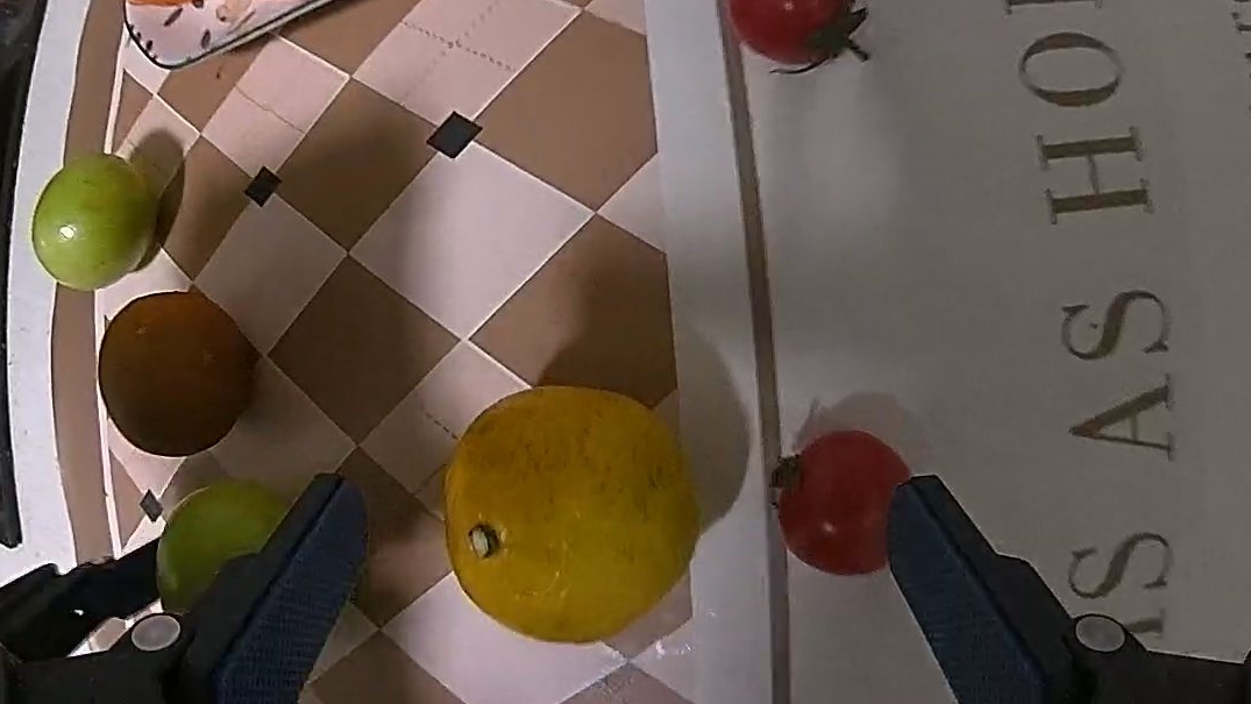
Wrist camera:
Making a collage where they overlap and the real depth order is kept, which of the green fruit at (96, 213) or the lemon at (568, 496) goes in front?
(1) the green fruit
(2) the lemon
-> (2) the lemon
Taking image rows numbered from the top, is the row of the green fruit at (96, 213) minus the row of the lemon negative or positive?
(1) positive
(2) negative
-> (2) negative
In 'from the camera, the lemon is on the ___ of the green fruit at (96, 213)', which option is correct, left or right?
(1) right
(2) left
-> (1) right
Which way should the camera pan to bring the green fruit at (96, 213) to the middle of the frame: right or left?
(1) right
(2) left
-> (2) left
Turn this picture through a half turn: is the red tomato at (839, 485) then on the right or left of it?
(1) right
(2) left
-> (2) left
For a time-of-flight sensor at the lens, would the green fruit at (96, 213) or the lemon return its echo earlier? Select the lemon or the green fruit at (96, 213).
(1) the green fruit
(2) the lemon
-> (2) the lemon
